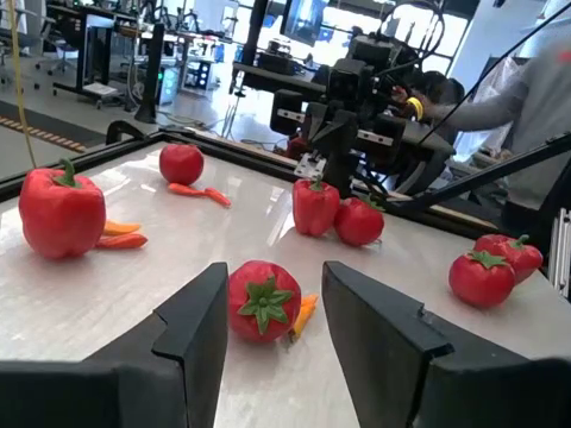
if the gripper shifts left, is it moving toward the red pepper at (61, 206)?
yes

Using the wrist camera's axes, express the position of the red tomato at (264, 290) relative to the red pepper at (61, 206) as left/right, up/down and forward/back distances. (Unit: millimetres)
173 to the right, then 67 down, then 32 back

